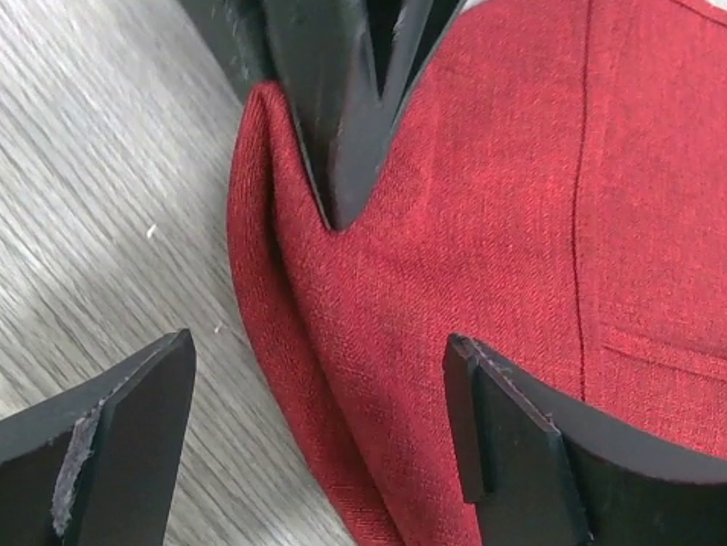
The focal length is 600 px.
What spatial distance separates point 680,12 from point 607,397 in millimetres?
188

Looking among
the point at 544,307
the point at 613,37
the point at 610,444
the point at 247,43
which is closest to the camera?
the point at 610,444

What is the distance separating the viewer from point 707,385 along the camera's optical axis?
0.256 metres

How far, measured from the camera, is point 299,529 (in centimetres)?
17.5

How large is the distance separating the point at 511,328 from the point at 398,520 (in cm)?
7.9

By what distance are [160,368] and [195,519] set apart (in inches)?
2.57

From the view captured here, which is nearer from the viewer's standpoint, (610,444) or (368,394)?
(610,444)

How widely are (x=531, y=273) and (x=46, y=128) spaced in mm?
170

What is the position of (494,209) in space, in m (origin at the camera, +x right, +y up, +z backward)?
(0.048, 0.023, -0.225)

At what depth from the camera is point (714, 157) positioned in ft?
0.933

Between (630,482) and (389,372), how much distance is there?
0.414 ft

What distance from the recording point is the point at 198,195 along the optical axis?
0.180 metres

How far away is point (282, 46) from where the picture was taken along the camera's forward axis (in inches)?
4.80

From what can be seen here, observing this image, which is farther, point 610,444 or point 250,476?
point 250,476

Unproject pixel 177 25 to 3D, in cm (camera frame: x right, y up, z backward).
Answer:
(-5.9, 7.9, -18.8)

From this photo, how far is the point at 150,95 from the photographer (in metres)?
0.180

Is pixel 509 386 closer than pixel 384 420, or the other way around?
pixel 509 386

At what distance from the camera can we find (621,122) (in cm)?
26.3

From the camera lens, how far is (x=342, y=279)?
185mm

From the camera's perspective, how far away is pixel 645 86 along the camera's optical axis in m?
0.273

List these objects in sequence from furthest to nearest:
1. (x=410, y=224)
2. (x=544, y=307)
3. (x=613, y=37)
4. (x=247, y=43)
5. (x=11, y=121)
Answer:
(x=613, y=37), (x=544, y=307), (x=410, y=224), (x=11, y=121), (x=247, y=43)

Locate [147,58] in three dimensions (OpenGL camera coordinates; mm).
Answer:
(-67, 66, -182)

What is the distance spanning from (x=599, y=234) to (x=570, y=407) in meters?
0.164
